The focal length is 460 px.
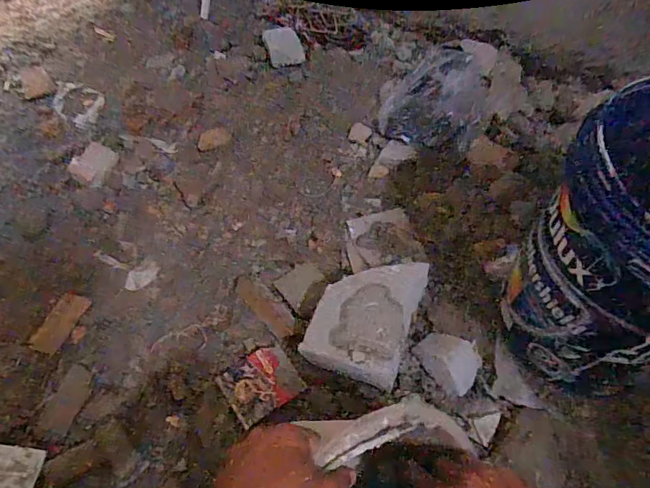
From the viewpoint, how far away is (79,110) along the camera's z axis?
100.7 cm

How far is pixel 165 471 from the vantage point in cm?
62.4

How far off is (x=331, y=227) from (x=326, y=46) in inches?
20.80

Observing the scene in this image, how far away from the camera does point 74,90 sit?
3.440 ft

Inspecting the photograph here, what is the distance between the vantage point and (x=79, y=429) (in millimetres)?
628

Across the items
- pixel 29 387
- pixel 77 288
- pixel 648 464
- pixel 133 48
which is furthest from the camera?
pixel 133 48

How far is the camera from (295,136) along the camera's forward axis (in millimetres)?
988

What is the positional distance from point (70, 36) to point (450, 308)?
1.125m

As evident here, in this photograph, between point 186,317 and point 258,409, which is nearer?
point 258,409

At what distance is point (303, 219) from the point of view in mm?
872

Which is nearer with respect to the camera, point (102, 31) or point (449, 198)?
point (449, 198)

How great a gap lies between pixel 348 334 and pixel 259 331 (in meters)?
0.153

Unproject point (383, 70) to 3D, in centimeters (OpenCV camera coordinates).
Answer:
(14.1, -41.7, 111.2)

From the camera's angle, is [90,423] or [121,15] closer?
[90,423]

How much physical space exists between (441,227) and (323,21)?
2.184 feet

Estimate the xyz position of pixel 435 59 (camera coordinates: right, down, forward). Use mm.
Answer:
(243, -404, 1011)

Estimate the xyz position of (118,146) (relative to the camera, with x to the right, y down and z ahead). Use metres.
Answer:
(-0.431, -0.204, 0.961)

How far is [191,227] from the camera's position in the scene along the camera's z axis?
846 mm

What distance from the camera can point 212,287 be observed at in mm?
782

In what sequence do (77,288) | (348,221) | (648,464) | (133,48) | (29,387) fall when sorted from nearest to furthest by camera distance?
(648,464) → (29,387) → (77,288) → (348,221) → (133,48)

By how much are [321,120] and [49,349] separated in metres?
0.675

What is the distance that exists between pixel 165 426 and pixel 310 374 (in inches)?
8.56

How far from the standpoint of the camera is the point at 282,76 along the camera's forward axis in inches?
42.39
